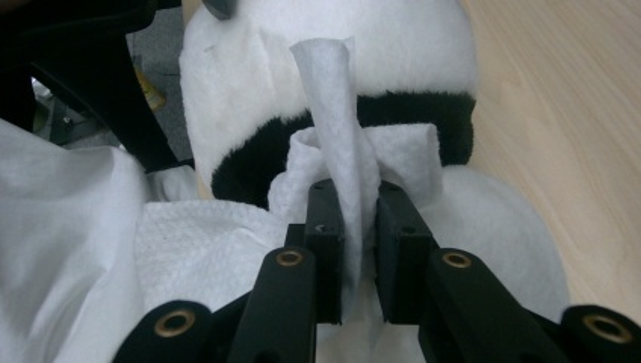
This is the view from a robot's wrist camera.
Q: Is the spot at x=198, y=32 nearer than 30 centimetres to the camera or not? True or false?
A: true
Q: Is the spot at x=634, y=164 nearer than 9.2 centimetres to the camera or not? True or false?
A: false
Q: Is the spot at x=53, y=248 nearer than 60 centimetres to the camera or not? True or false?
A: true
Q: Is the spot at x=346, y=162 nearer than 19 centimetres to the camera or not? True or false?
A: true
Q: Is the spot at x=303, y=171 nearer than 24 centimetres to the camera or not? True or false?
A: true
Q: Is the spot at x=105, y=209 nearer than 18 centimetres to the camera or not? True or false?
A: false
